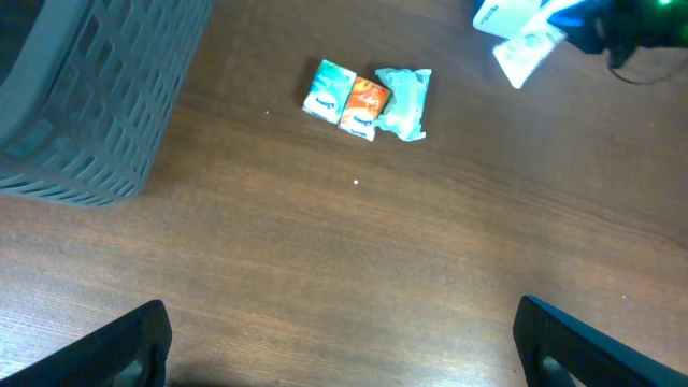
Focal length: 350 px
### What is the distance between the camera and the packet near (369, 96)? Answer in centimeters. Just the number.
46.9

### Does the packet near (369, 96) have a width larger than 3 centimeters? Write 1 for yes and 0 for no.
1

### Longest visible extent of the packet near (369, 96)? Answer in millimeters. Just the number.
75

